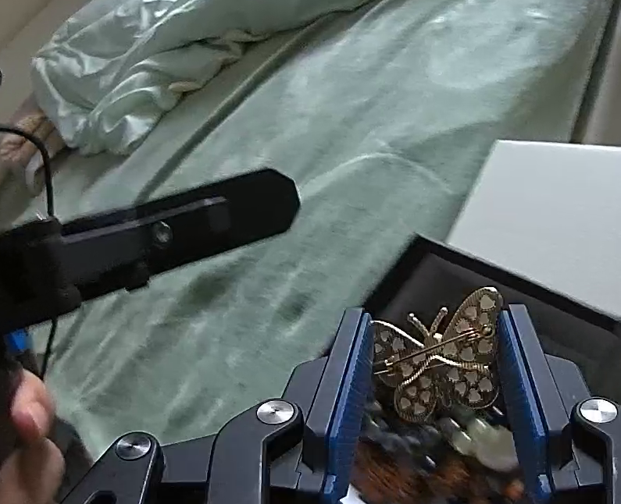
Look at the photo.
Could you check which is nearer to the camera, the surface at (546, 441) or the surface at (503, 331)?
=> The surface at (546, 441) is closer to the camera.
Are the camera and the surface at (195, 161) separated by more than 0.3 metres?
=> Yes
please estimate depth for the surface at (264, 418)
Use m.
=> 0.084 metres from the camera.
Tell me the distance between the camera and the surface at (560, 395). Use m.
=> Roughly 0.077 metres from the viewpoint.
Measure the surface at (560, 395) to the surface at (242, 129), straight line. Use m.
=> Roughly 0.503 metres.
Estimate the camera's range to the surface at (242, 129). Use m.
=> 0.536 metres, roughly.
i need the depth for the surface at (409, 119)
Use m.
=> 0.363 metres.
